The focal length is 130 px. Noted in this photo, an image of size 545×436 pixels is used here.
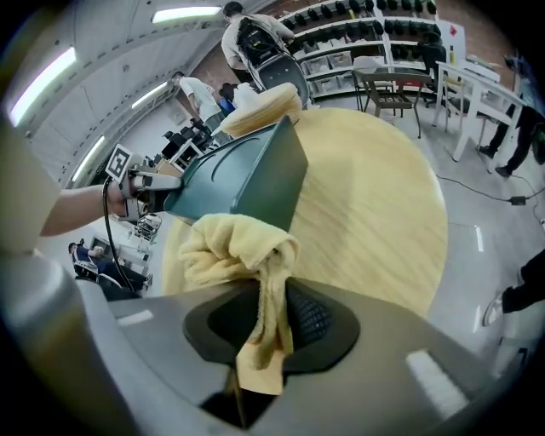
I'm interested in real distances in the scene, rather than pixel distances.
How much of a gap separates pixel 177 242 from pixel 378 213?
0.402 m

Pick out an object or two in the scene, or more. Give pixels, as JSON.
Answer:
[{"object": "cloth", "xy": [234, 251]}]

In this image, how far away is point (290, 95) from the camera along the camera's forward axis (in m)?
0.211

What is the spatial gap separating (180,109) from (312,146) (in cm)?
694.6

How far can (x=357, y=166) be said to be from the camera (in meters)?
0.152

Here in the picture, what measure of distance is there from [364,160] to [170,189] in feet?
1.092

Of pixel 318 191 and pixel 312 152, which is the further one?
pixel 312 152

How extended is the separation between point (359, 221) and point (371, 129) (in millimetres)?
182

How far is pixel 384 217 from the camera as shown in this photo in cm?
11.0

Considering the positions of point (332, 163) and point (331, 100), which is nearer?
point (332, 163)

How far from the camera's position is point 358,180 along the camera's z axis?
14.2cm

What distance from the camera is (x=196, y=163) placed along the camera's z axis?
247mm

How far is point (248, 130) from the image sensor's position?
274mm

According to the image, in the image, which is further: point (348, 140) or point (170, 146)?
point (170, 146)

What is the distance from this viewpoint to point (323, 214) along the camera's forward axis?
0.147 meters

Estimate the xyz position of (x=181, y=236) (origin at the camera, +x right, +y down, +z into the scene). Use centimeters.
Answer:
(-23.7, 5.8, 27.9)

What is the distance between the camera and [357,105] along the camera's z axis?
1541mm

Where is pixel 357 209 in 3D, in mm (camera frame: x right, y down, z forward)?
(91, -4, 128)
